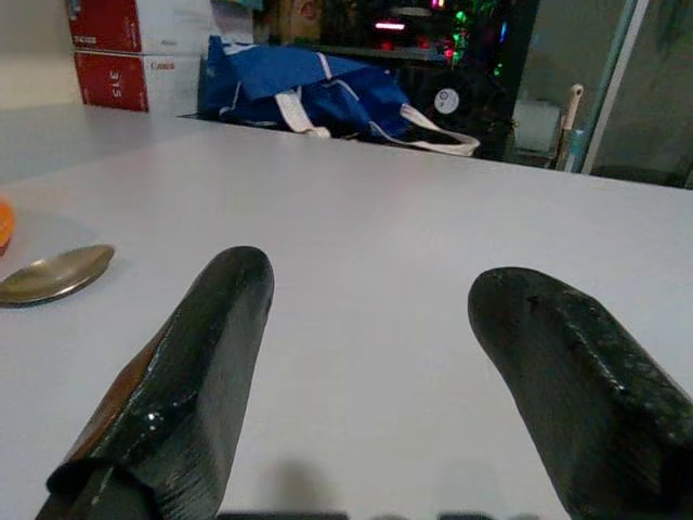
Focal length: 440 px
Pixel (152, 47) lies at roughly 765 mm from the camera.
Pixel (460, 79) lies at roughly 880 mm from the camera.
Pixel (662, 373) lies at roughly 63 mm from the camera.
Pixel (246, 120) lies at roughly 819 mm from the camera.
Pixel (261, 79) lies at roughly 772 mm from the camera.
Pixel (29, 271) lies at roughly 249 mm from the camera.
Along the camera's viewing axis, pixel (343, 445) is 168 mm out.
